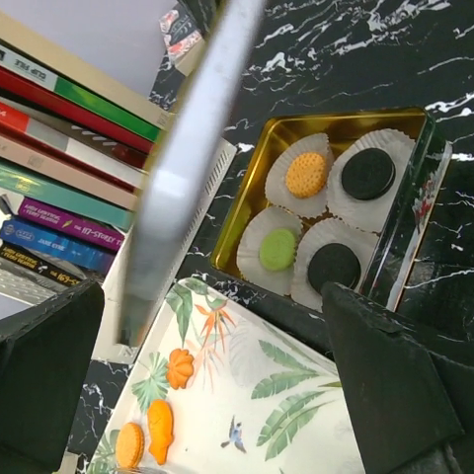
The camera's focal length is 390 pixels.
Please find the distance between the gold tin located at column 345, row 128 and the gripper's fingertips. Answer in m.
0.265

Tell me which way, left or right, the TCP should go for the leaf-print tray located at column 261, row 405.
right

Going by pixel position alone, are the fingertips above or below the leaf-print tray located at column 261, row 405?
above

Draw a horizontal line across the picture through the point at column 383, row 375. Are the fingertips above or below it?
above

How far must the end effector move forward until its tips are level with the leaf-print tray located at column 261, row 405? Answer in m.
0.029

